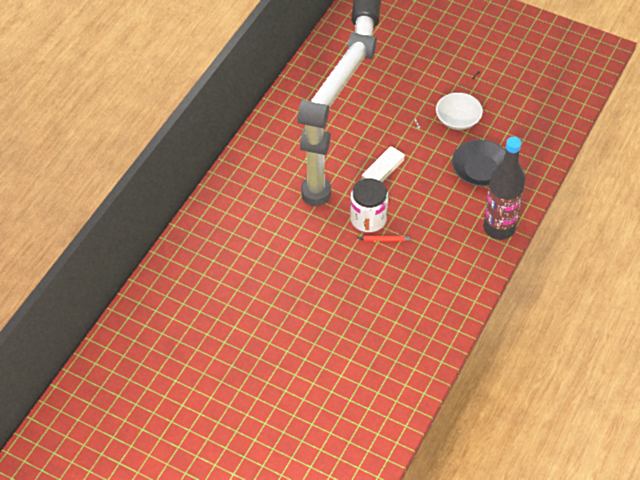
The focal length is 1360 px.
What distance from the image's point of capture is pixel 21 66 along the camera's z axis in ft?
14.886

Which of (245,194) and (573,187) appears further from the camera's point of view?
(573,187)

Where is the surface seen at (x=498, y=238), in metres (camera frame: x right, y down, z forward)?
(0.408, -0.003, 3.103)

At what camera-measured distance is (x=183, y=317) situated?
117.63 inches

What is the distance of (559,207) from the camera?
4.178 metres

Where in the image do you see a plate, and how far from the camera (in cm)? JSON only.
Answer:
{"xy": [477, 161], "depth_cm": 323.7}

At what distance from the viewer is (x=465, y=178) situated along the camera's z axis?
319.2 centimetres

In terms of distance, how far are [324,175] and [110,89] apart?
1.566m

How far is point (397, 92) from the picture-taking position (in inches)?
132.81

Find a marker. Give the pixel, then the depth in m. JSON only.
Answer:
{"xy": [385, 238], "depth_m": 3.098}

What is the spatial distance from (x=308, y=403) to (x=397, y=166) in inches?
26.52

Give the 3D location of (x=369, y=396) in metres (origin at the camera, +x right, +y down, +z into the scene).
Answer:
(0.105, 0.331, 2.869)

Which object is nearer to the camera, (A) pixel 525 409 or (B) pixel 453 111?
(B) pixel 453 111

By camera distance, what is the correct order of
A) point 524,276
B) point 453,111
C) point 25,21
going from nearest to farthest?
point 453,111 < point 524,276 < point 25,21

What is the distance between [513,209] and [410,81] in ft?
1.768

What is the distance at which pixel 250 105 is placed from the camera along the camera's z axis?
10.987 feet

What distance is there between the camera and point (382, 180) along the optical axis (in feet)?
10.510

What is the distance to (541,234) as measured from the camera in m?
4.118

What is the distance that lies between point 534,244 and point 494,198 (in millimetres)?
1131
